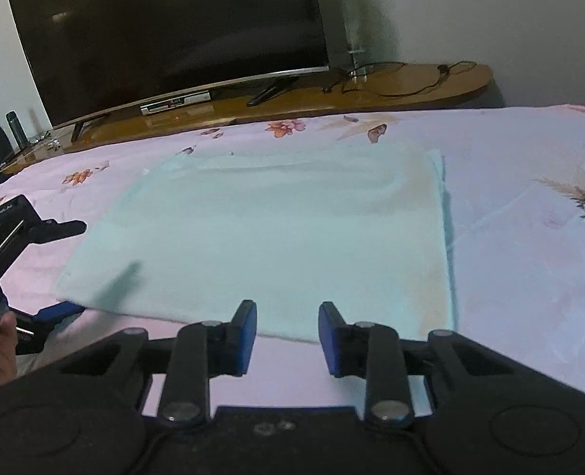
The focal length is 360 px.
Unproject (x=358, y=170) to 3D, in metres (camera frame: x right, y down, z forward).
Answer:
(0.076, -0.077, 0.402)

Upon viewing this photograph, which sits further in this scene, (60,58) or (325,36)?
(60,58)

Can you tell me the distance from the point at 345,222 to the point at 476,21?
1.031 m

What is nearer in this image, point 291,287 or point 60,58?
point 291,287

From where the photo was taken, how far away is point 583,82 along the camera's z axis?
86.9 centimetres

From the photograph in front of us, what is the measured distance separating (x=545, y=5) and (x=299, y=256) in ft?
3.984

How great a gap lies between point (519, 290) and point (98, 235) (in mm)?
456

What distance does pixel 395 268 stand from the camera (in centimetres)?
28.0

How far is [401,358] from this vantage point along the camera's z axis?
8.0cm

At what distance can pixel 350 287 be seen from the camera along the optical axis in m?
0.275

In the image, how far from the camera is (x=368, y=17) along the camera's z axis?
37.34 inches

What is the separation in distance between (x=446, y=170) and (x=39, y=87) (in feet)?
4.894

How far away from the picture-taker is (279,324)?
260 millimetres

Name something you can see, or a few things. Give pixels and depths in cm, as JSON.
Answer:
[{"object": "pale mint-white folded cloth", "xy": [287, 235], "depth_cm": 33.8}, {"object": "pink floral bedsheet", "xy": [559, 283], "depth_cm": 22.9}, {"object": "large dark TV", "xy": [172, 20], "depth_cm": 87.7}, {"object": "wooden console", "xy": [392, 87], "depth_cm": 86.8}, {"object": "bottle", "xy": [16, 128], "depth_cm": 134.7}]

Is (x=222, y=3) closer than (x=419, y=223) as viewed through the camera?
No

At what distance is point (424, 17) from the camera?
3.067 ft

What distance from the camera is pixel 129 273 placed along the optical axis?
336 mm

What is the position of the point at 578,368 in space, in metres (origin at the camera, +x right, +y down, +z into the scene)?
(0.194, 0.090, 0.174)
